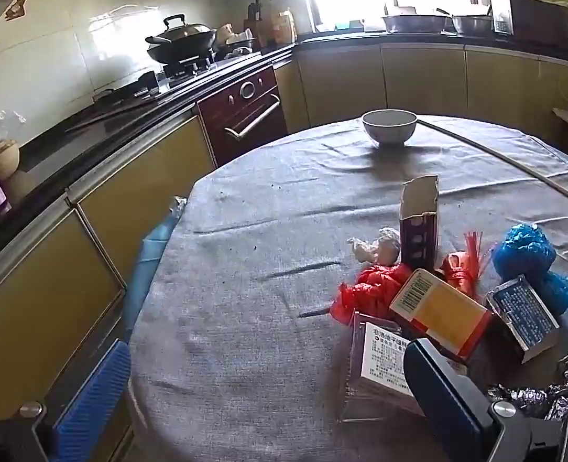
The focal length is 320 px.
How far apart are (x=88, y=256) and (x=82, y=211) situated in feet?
0.230

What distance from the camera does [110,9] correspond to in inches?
30.17

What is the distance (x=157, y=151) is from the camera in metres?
0.515

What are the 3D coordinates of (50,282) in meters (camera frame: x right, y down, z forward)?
(-0.338, 0.071, 0.375)

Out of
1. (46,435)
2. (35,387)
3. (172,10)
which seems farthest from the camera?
(172,10)

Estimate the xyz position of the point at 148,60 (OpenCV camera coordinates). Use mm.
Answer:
(-464, -608, 944)

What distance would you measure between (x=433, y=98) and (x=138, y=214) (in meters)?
1.207

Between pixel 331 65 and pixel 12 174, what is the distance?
4.109 ft

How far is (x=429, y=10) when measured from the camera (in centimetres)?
139.7

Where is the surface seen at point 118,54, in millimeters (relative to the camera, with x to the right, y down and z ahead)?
(-536, -595, 850)

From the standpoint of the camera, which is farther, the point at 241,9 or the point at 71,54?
the point at 241,9

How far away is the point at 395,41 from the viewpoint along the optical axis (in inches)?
44.18

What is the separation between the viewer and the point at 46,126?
0.725 meters

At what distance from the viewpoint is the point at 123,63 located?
0.874m

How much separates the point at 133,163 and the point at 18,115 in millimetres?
413

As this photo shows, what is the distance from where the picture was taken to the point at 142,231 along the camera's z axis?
500 mm

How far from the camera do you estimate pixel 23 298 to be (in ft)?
1.113

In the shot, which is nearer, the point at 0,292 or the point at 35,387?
the point at 0,292

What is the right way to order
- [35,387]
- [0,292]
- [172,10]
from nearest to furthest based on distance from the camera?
1. [0,292]
2. [35,387]
3. [172,10]

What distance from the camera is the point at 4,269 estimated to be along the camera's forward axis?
0.315 metres

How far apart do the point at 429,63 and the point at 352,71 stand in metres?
0.340

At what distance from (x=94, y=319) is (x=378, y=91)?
131.7 centimetres
